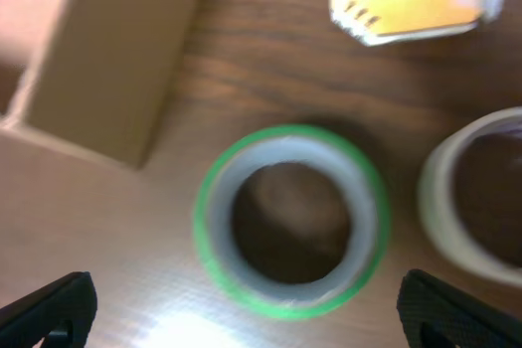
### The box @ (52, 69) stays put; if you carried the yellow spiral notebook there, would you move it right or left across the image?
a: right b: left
b

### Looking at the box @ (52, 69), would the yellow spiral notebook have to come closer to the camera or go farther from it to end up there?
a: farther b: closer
b

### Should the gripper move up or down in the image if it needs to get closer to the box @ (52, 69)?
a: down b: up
b

